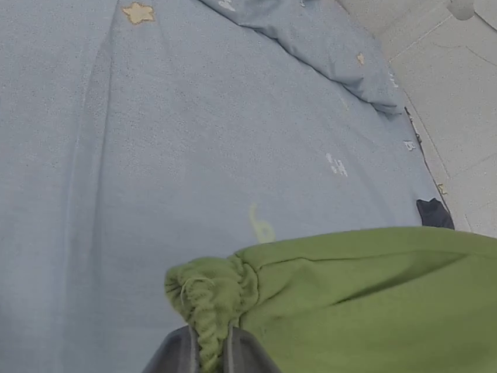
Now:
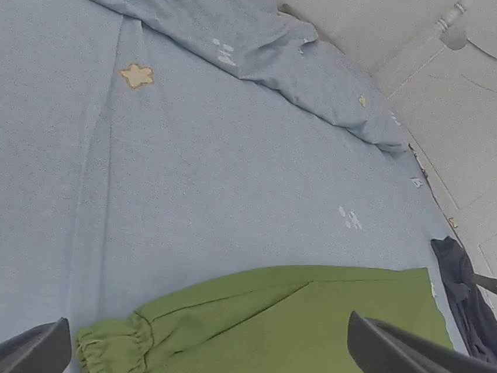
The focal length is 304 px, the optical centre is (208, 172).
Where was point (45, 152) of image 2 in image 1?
[51, 74]
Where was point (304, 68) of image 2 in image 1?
[304, 20]
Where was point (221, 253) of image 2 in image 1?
[210, 176]
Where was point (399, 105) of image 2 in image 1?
[399, 70]
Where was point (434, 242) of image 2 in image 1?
[419, 202]
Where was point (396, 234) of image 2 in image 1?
[382, 188]
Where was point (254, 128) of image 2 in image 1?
[249, 71]
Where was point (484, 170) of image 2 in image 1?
[477, 142]
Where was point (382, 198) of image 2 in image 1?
[372, 153]
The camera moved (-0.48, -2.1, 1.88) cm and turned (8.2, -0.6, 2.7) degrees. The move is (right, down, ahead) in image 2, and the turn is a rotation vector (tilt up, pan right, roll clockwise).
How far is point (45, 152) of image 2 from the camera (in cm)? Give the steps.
Match in image 1: (51, 74)
Lens distortion: too large to triangulate
Estimated depth ≈ 17.1 cm
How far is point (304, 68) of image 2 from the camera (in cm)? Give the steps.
Match in image 1: (304, 20)
Lens distortion: too large to triangulate
Estimated depth ≈ 50.4 cm
